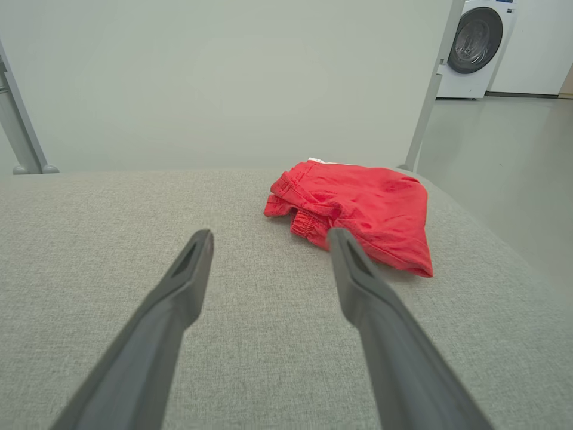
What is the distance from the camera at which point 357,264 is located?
0.292ft

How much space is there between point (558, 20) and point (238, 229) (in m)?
3.27

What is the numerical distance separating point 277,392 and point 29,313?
0.611 ft

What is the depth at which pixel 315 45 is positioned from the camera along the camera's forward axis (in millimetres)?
602

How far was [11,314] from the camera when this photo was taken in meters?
0.19

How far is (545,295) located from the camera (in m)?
0.26

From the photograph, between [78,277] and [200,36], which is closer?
[78,277]

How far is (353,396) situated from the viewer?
189 mm

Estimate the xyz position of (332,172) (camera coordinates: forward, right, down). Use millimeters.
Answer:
(343, 52, -49)

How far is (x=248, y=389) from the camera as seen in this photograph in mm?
181

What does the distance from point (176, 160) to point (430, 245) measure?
585mm

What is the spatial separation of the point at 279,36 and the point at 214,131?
23.7cm

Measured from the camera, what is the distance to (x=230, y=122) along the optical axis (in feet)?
2.18

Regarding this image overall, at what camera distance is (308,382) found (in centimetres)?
19.1

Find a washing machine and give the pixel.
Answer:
(476, 48)

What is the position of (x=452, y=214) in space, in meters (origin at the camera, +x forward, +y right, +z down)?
(0.358, 0.192, -0.001)

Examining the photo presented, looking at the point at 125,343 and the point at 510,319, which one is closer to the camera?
the point at 125,343

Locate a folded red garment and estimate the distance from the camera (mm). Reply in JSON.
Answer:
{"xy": [367, 206], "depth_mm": 294}

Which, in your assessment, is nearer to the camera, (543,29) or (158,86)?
(158,86)
